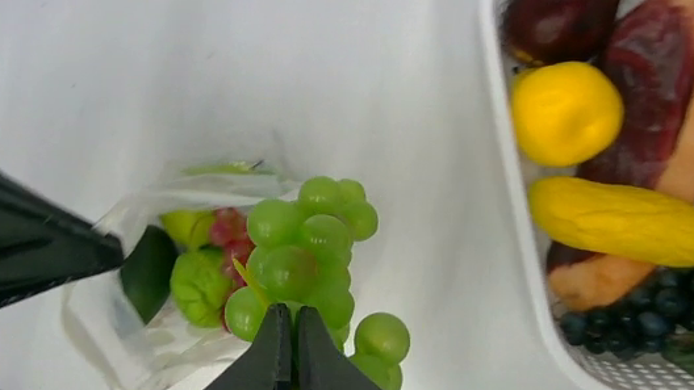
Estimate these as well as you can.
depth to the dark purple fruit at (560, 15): 0.361m
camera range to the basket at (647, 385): 0.346m
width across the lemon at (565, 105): 0.071m
